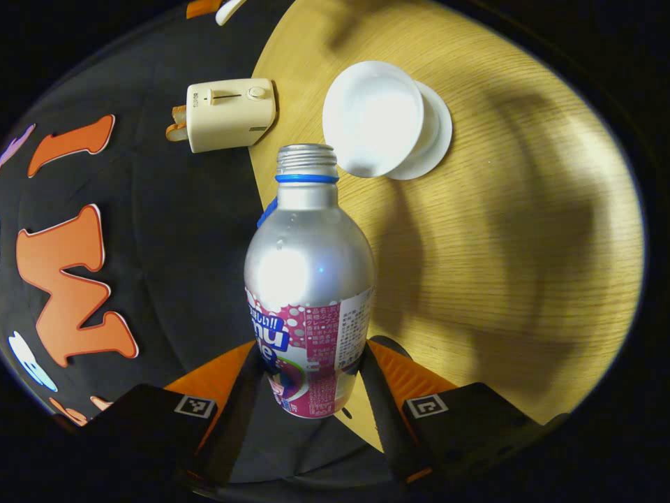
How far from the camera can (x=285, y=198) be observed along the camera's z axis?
0.296 ft

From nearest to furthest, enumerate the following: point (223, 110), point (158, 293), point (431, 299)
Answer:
point (431, 299) < point (223, 110) < point (158, 293)

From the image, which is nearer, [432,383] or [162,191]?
[432,383]

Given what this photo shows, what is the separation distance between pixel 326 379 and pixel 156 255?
1.252 feet

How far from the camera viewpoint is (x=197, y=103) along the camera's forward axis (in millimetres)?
200

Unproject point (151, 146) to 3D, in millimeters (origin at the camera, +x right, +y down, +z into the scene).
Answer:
(-382, -264, 302)

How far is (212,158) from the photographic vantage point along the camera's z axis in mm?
390

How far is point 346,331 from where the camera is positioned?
9.4 centimetres

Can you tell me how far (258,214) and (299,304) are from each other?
0.407 m

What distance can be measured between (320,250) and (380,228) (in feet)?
0.401

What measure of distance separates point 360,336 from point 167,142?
538 millimetres

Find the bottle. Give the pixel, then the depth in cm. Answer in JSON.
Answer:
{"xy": [308, 280], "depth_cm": 8.1}

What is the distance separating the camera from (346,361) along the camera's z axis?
10.2cm

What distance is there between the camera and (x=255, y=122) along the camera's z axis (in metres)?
0.273

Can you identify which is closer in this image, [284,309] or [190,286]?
[284,309]

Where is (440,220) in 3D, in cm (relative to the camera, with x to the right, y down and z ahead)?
(7.4, -2.5, 14.4)

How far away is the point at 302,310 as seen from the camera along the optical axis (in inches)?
3.29

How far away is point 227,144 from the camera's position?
1.118 ft

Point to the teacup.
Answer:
(376, 115)
